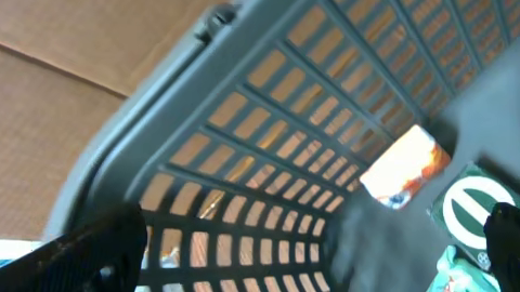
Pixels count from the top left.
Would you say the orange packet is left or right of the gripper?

Right, as far as I can tell.

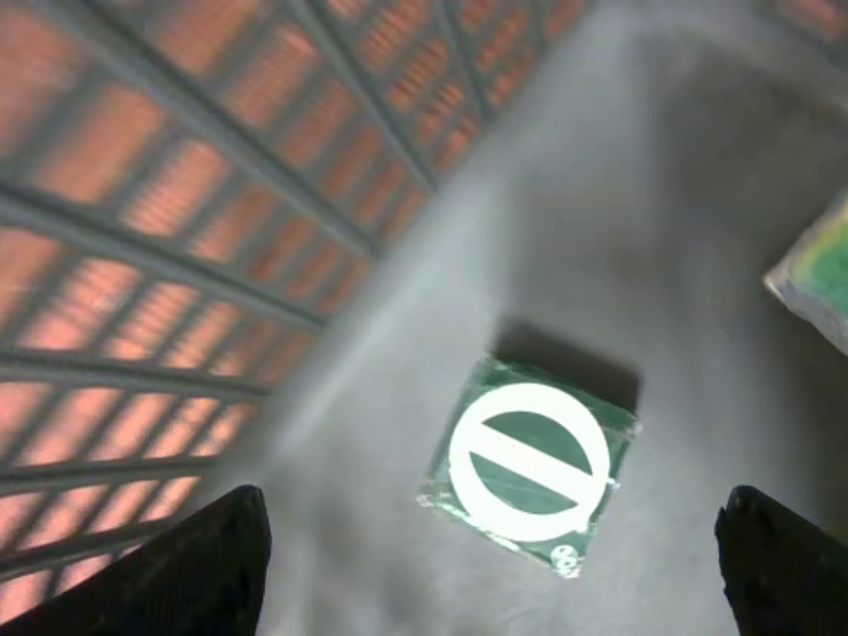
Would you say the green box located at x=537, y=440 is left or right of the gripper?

Right, as far as I can tell.

